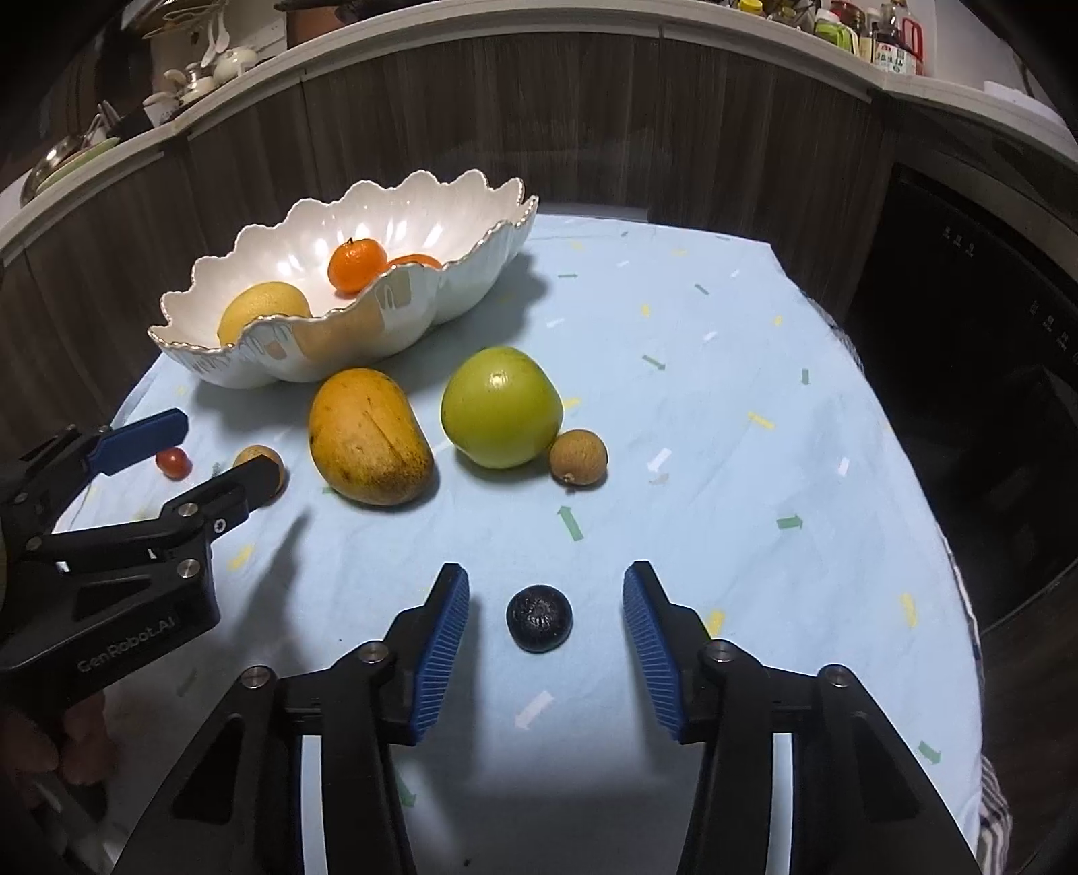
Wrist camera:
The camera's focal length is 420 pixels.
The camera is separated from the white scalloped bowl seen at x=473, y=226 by 29.4 cm.
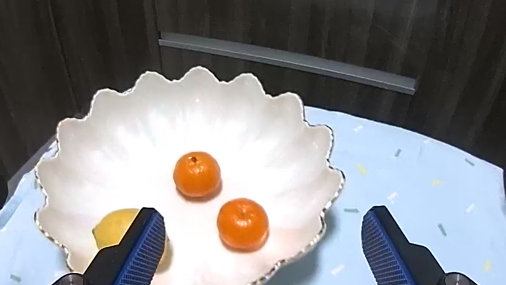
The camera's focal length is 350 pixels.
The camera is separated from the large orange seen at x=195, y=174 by 32.7 cm.
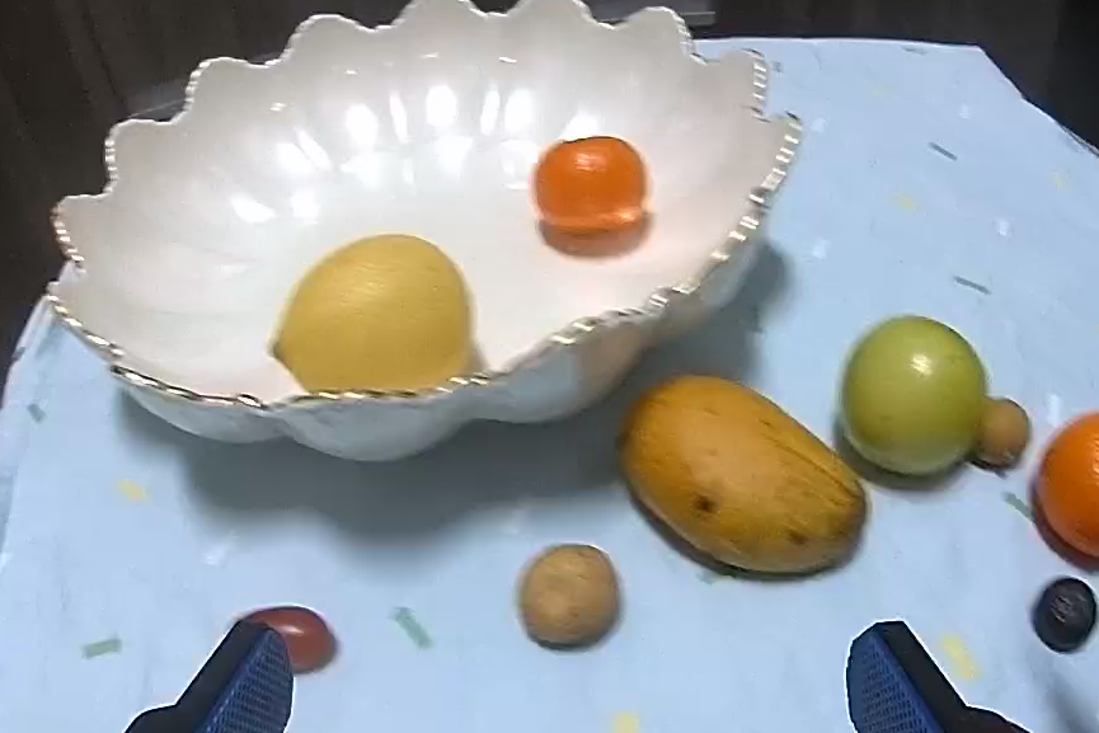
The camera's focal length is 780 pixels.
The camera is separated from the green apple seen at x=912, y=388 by 20.9 cm.
